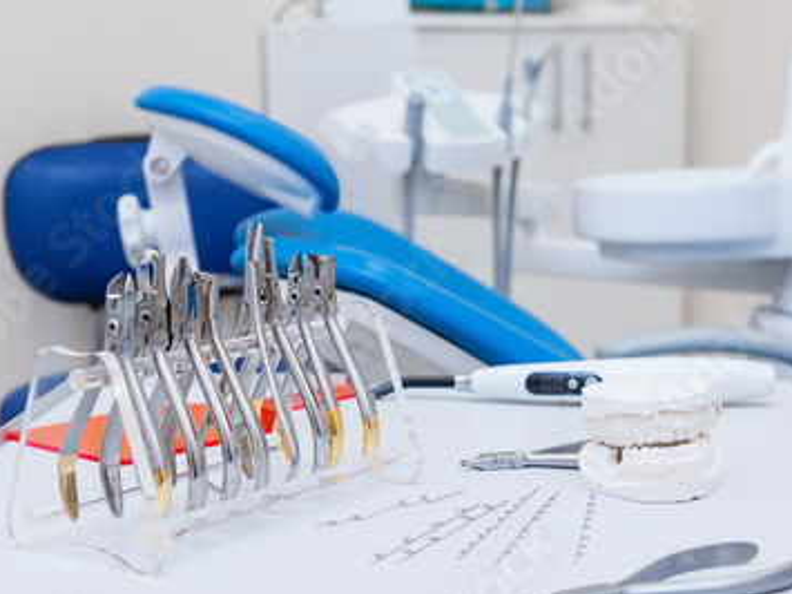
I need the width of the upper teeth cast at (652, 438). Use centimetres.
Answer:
6.3 cm
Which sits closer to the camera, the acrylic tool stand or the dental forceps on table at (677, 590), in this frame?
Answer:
the dental forceps on table
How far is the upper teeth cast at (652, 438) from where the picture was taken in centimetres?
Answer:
100.4 cm
